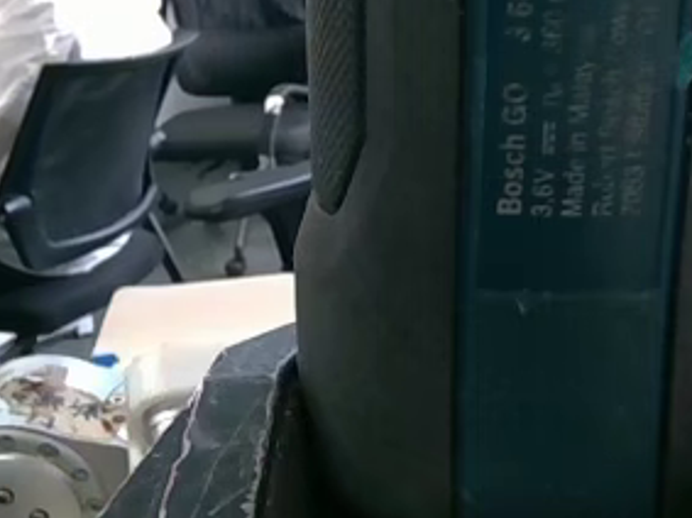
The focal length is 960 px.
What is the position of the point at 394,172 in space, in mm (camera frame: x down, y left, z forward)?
(-6, -3, 63)

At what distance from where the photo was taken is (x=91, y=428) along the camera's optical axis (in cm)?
30.4

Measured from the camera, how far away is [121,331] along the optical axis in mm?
637

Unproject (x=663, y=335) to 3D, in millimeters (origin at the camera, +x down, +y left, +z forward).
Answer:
(5, -22, 64)

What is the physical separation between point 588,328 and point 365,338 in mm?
16

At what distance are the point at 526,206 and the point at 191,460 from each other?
29mm

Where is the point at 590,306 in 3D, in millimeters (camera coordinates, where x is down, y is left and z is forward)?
(3, -16, 63)

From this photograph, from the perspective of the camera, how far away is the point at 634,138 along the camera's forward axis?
0.196ft

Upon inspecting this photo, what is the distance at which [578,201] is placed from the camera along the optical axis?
61 mm

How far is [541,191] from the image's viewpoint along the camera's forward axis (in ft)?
0.200

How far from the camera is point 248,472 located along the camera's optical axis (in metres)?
0.065

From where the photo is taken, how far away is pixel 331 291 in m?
0.070

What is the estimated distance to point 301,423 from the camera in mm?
77

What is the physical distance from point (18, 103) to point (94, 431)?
133.8cm

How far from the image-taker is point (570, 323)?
0.063 metres

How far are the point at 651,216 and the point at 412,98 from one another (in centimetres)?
1.7
